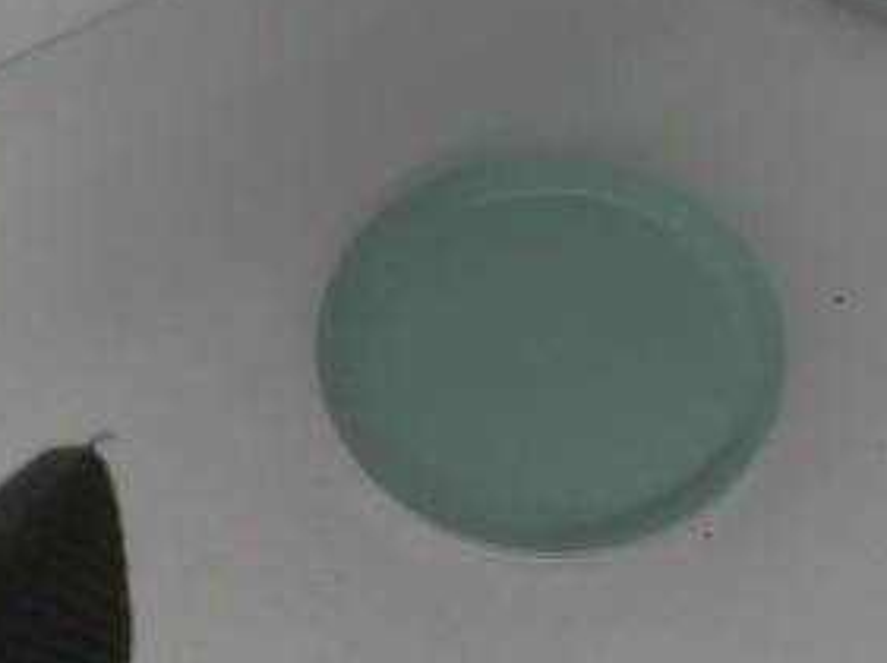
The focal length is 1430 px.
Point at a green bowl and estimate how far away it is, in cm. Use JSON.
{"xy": [550, 342], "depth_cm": 59.3}
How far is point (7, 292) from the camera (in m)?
0.614
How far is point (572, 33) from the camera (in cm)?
71.0
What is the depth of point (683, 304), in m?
0.602
